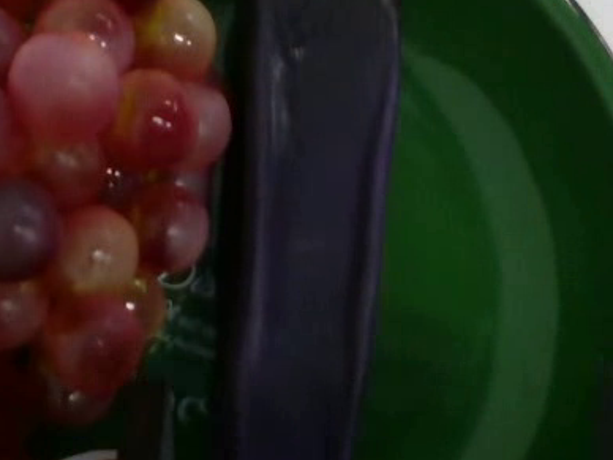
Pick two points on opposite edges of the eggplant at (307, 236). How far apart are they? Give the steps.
Actual size: about 3.7 cm
Edge pixels: (225, 228), (382, 244)
Size in the image = sqrt((382 - 225)^2 + (244 - 228)^2) = 158 px
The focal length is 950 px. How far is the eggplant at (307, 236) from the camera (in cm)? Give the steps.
Distance = focal length * actual size / size in the image = 950 * 3.7 / 158 = 22.2 cm
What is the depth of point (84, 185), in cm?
19.6
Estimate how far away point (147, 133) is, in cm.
19.3
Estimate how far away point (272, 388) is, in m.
0.205
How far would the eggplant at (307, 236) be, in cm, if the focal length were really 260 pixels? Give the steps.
Distance = focal length * actual size / size in the image = 260 * 3.7 / 158 = 6.1 cm
